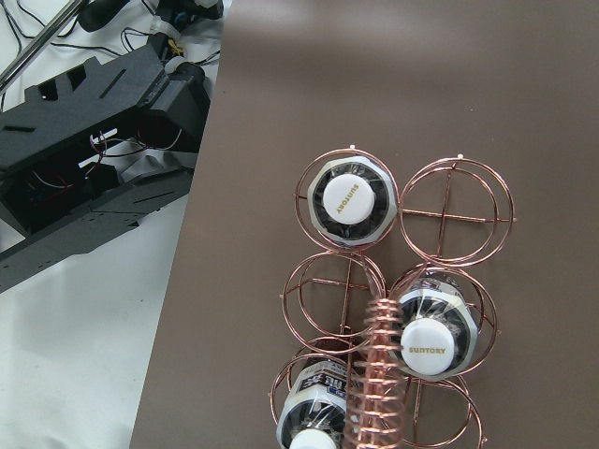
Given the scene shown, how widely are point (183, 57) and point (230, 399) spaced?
46.8cm

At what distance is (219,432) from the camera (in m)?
0.508

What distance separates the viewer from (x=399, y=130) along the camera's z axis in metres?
0.462

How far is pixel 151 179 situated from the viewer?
1.611 feet

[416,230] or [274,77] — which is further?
[274,77]

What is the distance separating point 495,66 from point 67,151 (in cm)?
52.5

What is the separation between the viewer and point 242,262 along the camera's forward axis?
19.75 inches

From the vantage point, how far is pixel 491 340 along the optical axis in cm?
43.7

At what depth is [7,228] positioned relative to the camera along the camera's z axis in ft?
2.268

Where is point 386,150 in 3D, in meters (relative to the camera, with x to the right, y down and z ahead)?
(0.092, -0.082, 0.465)

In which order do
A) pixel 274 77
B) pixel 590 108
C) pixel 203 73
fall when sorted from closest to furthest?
pixel 590 108
pixel 274 77
pixel 203 73

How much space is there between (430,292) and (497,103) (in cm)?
25.3

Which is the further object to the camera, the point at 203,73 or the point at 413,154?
the point at 203,73

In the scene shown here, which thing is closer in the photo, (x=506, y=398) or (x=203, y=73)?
(x=506, y=398)

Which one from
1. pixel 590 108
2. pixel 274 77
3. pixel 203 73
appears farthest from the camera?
pixel 203 73

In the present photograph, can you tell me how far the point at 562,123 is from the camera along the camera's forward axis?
1.400ft

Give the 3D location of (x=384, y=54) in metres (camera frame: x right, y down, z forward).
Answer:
(0.090, -0.184, 0.465)

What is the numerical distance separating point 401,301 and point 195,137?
358 mm

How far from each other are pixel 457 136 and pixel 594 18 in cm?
16.9

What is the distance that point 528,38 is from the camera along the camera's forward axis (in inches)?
17.06

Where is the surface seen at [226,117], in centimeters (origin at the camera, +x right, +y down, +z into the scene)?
(-8.4, -12.7, 50.4)

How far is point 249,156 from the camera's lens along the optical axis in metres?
0.499

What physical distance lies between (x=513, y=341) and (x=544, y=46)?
29.7 centimetres
